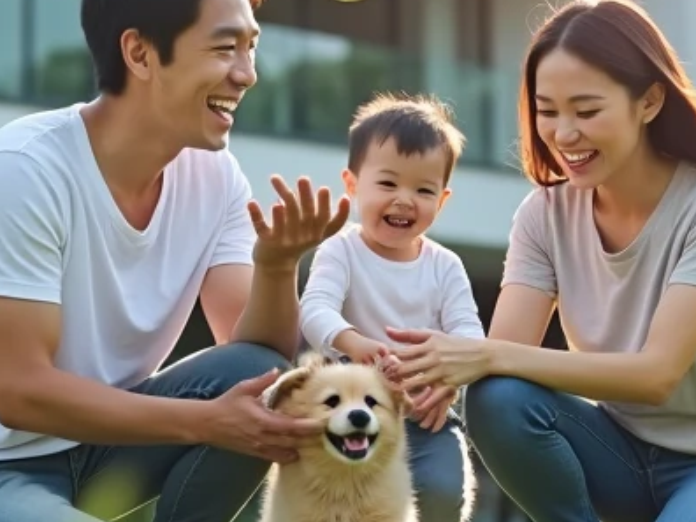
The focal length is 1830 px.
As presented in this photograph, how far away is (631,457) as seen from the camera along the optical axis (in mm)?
4636

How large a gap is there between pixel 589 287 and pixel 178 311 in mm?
1047

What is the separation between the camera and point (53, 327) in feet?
13.1

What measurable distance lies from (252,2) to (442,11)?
1579cm

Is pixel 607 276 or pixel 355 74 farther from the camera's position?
pixel 355 74

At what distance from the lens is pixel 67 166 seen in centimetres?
421

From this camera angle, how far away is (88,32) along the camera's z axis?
4318mm

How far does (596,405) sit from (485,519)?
15.5 m

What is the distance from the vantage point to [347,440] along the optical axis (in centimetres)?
438

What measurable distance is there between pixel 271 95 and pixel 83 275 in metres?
12.0

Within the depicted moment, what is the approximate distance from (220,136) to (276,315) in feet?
1.55

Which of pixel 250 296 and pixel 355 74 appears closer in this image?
pixel 250 296

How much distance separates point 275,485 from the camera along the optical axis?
4.72 meters

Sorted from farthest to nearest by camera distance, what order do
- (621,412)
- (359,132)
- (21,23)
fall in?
(21,23)
(359,132)
(621,412)

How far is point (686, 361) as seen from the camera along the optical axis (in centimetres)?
426

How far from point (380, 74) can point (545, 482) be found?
12.8 metres

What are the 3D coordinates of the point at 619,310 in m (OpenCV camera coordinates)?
(0.68, 0.12, 4.60)

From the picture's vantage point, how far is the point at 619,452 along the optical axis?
4613 millimetres

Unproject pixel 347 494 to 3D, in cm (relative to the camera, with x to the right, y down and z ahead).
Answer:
(0, 58, 450)

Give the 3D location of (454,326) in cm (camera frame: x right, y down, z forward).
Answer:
(32, 20, 556)

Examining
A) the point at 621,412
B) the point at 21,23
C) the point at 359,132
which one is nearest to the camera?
the point at 621,412

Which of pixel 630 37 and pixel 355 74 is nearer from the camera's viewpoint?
pixel 630 37

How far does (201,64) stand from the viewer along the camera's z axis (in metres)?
4.19
